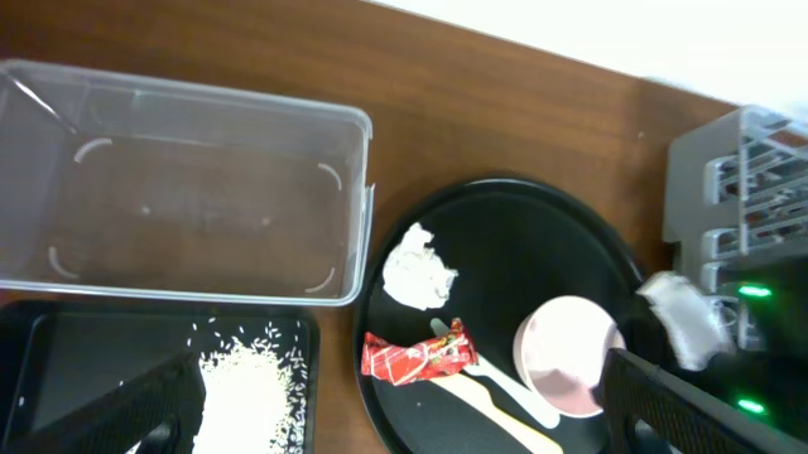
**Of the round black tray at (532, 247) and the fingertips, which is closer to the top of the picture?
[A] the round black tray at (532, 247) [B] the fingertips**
A

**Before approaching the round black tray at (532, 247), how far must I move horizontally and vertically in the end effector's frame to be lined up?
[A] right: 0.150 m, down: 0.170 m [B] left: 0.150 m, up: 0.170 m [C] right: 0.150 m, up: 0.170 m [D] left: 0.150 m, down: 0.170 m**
A

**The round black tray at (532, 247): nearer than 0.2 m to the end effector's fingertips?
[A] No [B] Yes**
A

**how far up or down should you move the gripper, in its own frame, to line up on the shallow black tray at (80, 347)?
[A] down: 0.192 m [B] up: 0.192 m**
A

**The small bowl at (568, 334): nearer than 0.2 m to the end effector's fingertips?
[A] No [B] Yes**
A

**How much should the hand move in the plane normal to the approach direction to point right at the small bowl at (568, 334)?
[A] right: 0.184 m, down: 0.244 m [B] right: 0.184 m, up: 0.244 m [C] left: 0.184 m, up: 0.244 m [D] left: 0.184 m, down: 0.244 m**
A

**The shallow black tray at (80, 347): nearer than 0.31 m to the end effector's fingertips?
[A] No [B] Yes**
A

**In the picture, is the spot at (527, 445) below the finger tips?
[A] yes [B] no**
A

